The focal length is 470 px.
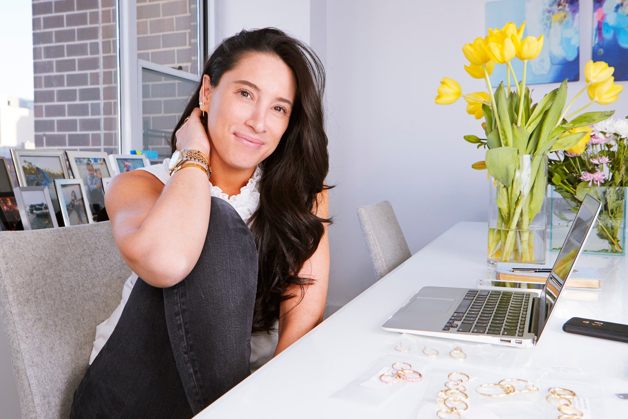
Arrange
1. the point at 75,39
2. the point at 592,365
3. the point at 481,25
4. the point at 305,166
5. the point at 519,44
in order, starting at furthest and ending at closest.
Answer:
the point at 481,25, the point at 75,39, the point at 305,166, the point at 519,44, the point at 592,365

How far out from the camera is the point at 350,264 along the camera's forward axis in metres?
2.95

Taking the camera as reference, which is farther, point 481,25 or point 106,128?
point 481,25

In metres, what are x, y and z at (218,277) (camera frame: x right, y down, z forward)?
(-0.16, 0.11, 0.78)

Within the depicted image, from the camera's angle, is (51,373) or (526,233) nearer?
(51,373)

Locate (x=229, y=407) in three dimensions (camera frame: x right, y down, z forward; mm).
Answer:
(-88, 206, 489)

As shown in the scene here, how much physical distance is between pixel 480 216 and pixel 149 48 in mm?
1960

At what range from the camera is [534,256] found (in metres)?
1.19

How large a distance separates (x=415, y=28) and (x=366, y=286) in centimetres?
154

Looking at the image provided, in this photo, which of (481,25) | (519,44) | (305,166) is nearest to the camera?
(519,44)

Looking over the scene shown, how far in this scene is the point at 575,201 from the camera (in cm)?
142

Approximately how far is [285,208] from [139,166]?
3.00 feet

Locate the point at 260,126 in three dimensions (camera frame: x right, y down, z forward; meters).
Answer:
(-0.14, -0.21, 1.18)

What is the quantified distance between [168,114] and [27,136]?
84 centimetres

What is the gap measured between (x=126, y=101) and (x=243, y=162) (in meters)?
1.27

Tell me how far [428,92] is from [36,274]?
228cm

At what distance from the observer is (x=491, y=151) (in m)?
1.14

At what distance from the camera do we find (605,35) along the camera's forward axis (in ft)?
7.57

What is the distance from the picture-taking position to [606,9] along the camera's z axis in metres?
2.30

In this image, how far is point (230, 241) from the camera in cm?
82

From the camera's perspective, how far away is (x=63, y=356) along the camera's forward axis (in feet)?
2.93

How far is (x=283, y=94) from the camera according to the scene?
1219mm

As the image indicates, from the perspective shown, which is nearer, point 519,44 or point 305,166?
point 519,44
